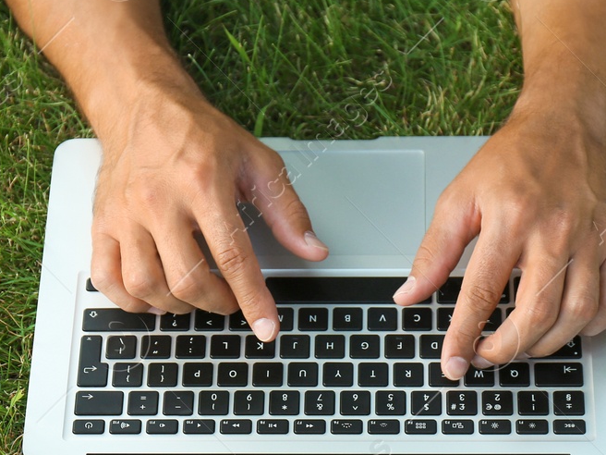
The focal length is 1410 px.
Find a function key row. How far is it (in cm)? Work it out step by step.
Position in the image: (335, 426)
Opposite edges: (74, 426), (584, 426)
Span in the image = 584 - 74 = 510 px
True span: about 26.8 cm
Depth = focal length * true span / span in the image = 1410 * 26.8 / 510 = 74.1 cm
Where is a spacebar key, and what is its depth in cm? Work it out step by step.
Position in the image: (333, 288)
Opposite edges: (269, 288), (404, 281)
Span in the image = sqrt((404 - 269)^2 + (288 - 281)^2) = 135 px
True span: about 7.3 cm
Depth = focal length * true span / span in the image = 1410 * 7.3 / 135 = 76.2 cm
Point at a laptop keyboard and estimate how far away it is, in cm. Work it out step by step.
Position in the image: (313, 370)
Opposite edges: (78, 365), (584, 375)
Span in the image = sqrt((584 - 78)^2 + (375 - 365)^2) = 506 px
True span: about 27.0 cm
Depth = focal length * true span / span in the image = 1410 * 27.0 / 506 = 75.2 cm
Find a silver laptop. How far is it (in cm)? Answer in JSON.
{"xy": [313, 367], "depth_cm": 75.6}
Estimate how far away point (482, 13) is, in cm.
89.4
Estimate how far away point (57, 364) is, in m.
0.770
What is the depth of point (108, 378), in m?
0.760
